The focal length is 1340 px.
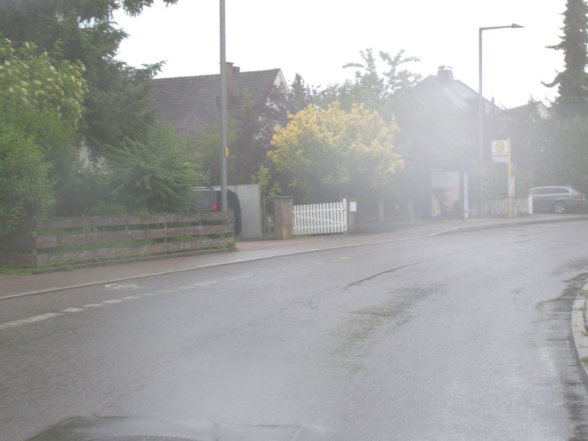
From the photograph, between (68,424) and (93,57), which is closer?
(68,424)

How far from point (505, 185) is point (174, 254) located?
110 feet

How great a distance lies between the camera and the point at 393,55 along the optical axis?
49663 mm

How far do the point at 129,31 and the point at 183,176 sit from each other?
193 inches

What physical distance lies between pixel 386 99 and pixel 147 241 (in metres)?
24.4

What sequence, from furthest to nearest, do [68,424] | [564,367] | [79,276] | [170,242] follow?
1. [170,242]
2. [79,276]
3. [564,367]
4. [68,424]

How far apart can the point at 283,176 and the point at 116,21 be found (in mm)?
25464

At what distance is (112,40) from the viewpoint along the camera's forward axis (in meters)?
31.1

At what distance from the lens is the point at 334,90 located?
2162 inches

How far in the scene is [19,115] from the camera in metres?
24.5

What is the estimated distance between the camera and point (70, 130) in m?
24.7

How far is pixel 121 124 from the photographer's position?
97.4ft

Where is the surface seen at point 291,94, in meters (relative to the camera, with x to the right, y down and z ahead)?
(-0.13, -5.37, 57.37)

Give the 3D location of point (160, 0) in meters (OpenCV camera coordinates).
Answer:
(-3.27, -5.33, 32.63)

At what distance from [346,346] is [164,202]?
1631 centimetres

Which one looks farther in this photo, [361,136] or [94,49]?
[361,136]

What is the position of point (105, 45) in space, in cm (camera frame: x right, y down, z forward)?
(-417, -385, 2961)

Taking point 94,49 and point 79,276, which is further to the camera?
point 94,49

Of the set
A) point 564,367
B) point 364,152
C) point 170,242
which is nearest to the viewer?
point 564,367

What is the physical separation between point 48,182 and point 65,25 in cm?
837

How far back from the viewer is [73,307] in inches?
646

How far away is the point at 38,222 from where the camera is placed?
21997mm

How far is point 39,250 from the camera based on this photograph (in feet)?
74.8
